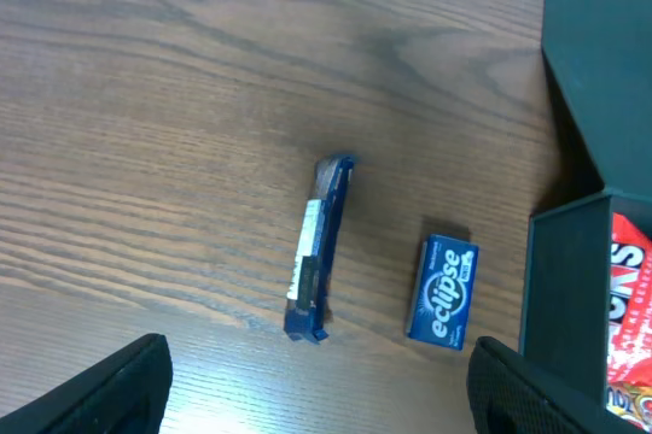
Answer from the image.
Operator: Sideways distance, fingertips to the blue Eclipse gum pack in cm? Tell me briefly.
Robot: About 8.6 centimeters right.
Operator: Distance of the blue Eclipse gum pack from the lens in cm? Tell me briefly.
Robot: About 27.5 centimeters.
